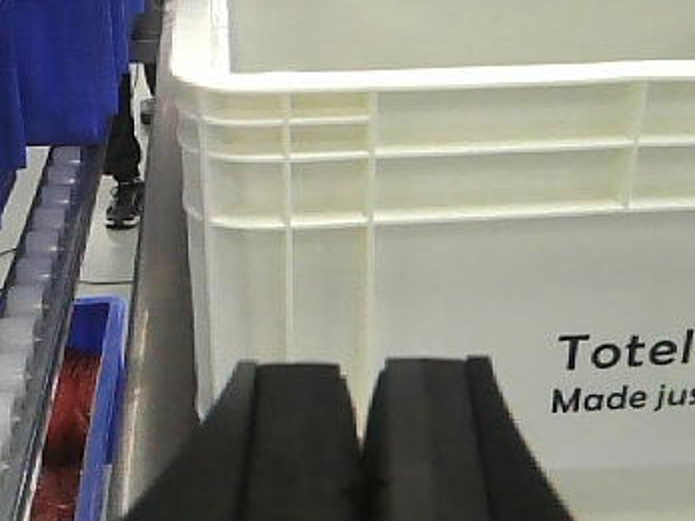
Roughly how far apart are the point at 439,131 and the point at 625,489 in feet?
0.604

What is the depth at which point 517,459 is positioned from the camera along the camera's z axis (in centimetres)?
9.8

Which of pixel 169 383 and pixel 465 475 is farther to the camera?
pixel 169 383

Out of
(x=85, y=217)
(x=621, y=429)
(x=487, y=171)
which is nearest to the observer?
(x=487, y=171)

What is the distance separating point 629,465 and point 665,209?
119 millimetres

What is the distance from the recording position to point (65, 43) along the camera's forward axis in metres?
0.751

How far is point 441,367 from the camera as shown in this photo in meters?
0.112

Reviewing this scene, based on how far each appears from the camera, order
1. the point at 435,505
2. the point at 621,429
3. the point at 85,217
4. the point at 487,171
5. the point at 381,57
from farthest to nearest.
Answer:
the point at 85,217
the point at 381,57
the point at 621,429
the point at 487,171
the point at 435,505

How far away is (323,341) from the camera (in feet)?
1.152

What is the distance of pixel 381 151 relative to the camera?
0.311 metres

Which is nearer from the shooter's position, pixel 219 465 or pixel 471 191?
pixel 219 465

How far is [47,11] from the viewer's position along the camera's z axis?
2.411 ft

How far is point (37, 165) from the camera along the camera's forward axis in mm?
831

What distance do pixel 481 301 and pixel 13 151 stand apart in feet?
1.536

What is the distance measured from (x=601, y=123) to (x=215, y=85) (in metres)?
0.126

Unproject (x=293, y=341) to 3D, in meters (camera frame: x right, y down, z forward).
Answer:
(-0.019, 0.029, 0.350)

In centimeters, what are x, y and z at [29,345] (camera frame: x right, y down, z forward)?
(-18.3, 4.9, 57.3)

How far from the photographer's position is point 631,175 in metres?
0.323

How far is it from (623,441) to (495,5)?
28.5 cm

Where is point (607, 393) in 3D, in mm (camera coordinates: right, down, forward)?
(100, 51, 379)

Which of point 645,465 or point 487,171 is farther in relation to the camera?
point 645,465

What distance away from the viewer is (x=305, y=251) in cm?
33.0
